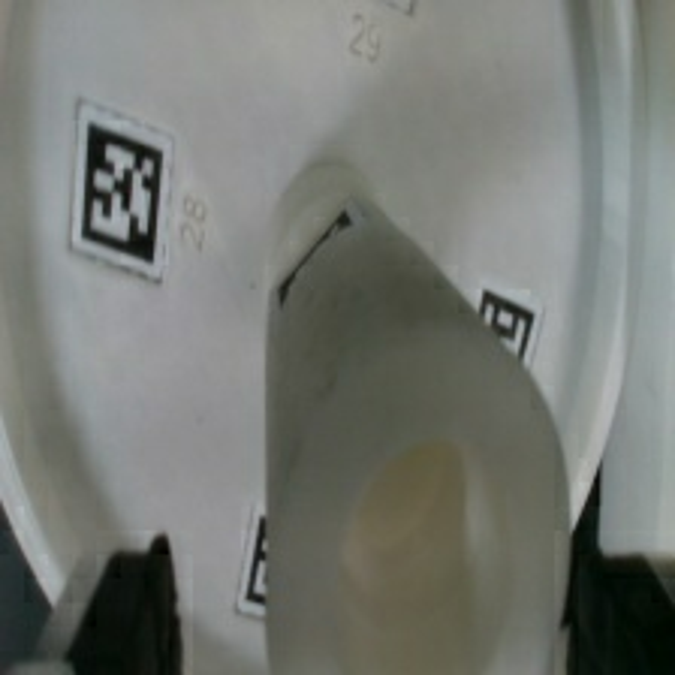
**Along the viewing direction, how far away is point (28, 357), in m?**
I'd say 0.142m.

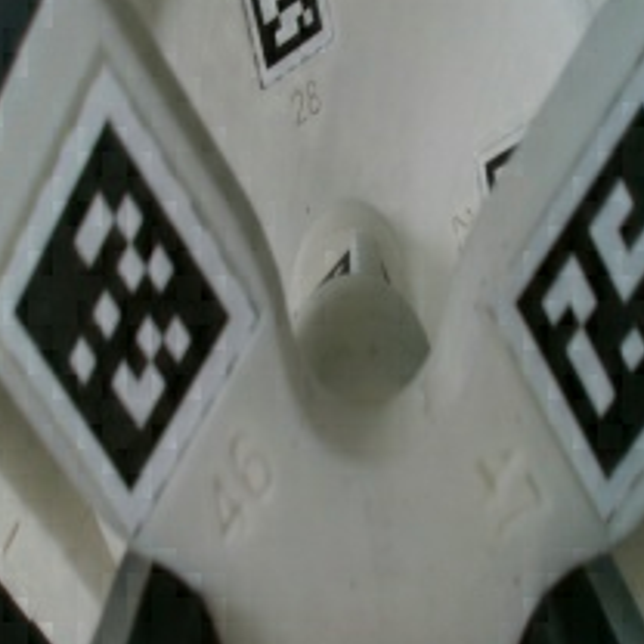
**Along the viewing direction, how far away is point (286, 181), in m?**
I'd say 0.157m.

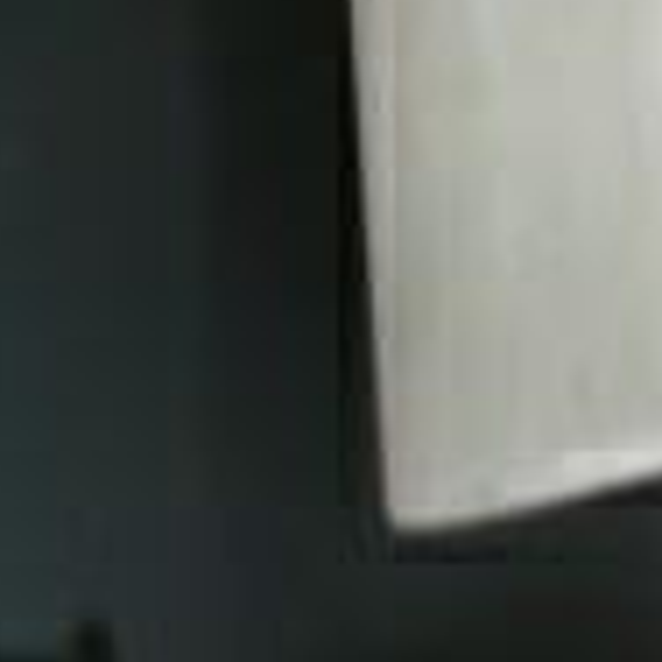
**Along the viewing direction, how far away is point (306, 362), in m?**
I'd say 0.126m.

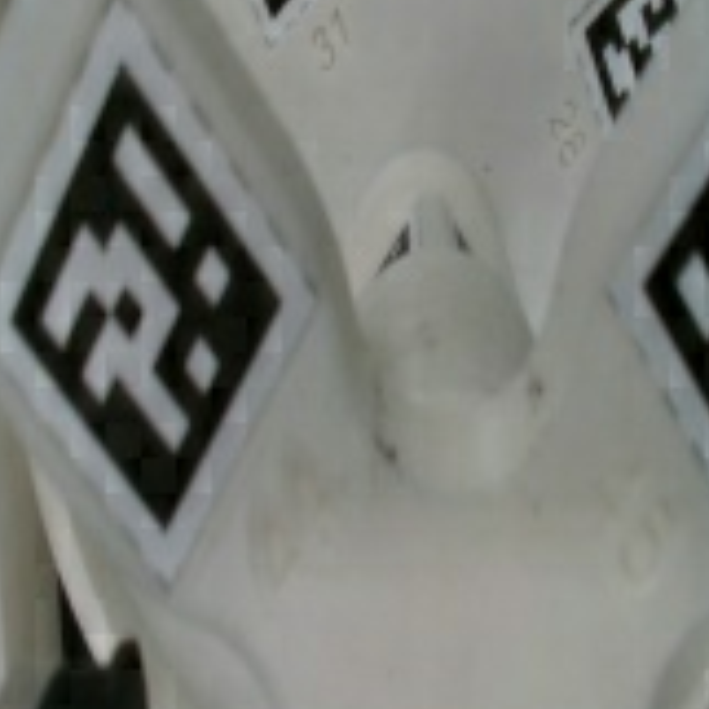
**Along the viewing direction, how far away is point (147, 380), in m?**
I'd say 0.072m.

